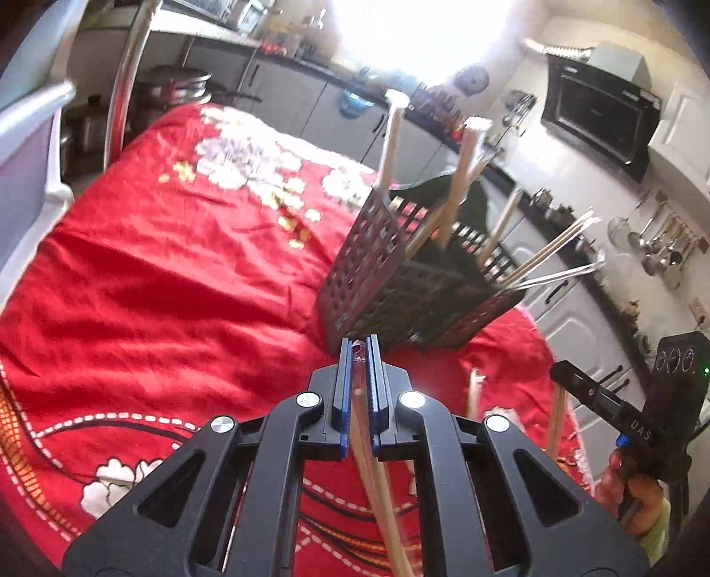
- what depth is the dark lattice utensil basket at (377, 284) at
- 18 cm
- Please report how much more distance separates the camera from pixel (515, 244) than from pixel (207, 108).
- 65 cm
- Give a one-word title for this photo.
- Kitchen
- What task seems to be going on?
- The gripper seems to be handling thin sticks near a basket.
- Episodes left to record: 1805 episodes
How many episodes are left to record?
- There are 1805 episodes left to record.
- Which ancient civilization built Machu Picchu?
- The Inca
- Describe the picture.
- A black gripper reaches over a red floral cloth with a dark basket holding thin sticks, in a kitchen with pale cabinets, while a hand holds another black device at the right.
- If I'm looking through this camera, how far away is the red floral tablecloth at (155, 289)?
- 16 cm
